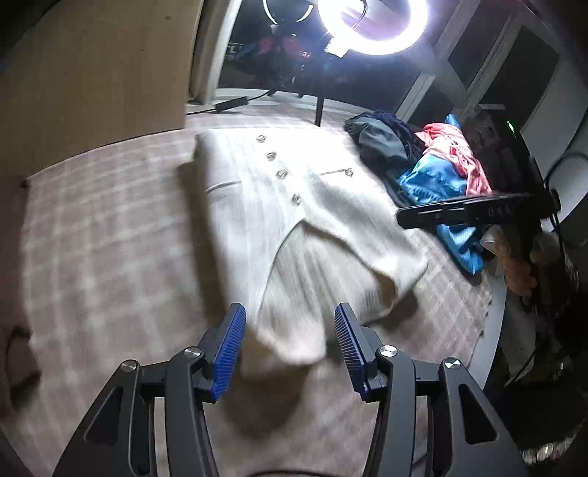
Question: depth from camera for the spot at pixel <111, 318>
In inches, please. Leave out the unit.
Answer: 5.3

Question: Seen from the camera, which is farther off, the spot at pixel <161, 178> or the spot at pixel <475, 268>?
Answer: spot at pixel <475, 268>

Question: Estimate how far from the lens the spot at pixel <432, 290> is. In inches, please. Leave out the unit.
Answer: 11.0

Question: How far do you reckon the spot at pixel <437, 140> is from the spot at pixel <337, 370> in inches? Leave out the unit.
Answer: 19.2

